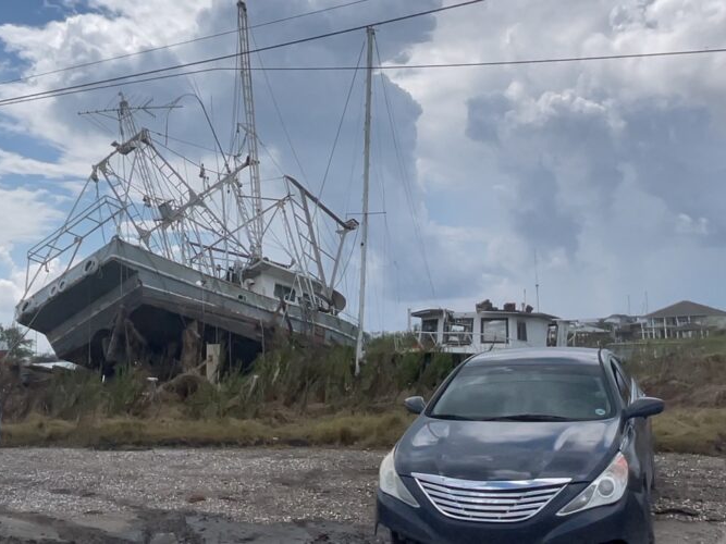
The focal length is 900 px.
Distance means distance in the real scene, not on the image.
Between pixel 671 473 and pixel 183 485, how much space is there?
5.56 metres

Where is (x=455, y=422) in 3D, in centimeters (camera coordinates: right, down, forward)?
(71, 116, 693)

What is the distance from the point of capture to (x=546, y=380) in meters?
7.47

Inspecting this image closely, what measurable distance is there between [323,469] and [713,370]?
11338 millimetres

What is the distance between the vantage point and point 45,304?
23.6 meters

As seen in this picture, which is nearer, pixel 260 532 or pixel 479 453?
pixel 479 453

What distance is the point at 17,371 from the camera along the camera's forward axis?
70.9ft

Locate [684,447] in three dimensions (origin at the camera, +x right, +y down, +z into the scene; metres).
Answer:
(4.49, 2.46, 12.58)

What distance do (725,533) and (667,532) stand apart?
1.51ft

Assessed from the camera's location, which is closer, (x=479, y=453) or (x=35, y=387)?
(x=479, y=453)

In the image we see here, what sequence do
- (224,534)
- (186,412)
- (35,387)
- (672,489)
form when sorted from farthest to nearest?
(35,387) > (186,412) > (672,489) > (224,534)

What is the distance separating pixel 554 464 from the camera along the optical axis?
587 cm

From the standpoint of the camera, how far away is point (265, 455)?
43.0ft

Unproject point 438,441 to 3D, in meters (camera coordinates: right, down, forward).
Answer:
(0.54, 1.22, 6.48)

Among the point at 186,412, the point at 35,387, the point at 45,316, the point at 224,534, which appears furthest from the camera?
the point at 45,316

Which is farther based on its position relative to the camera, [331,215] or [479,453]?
[331,215]

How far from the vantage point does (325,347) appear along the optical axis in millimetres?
22028

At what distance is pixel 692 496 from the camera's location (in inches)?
349

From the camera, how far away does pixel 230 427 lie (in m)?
15.3

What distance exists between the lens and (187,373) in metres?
19.4

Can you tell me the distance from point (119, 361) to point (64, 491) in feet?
44.0

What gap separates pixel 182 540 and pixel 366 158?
14763mm

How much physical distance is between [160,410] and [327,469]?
7247 mm
